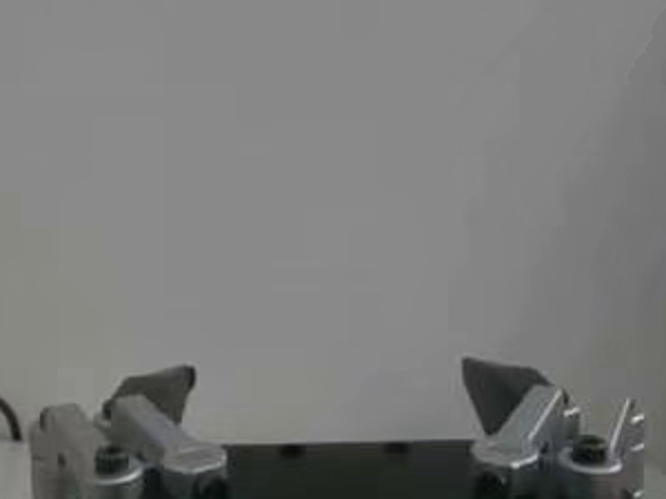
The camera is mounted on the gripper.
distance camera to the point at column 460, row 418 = 66cm
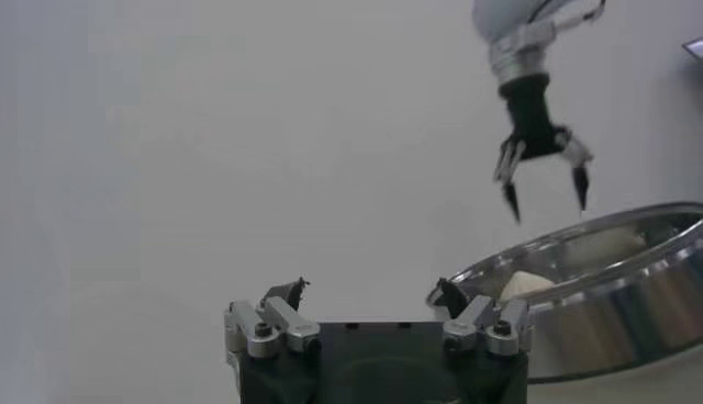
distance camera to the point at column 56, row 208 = 64cm
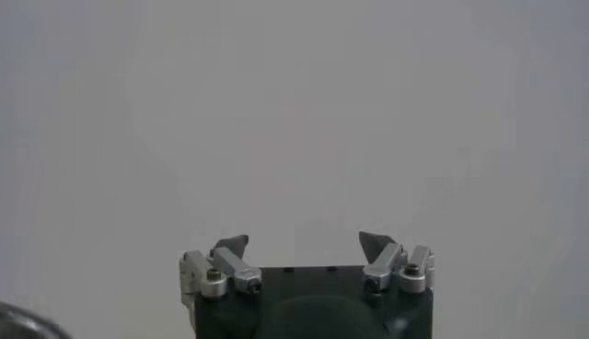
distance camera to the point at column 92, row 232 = 48cm
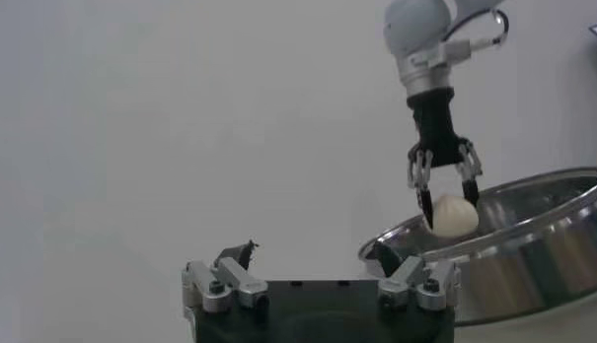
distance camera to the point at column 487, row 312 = 27cm
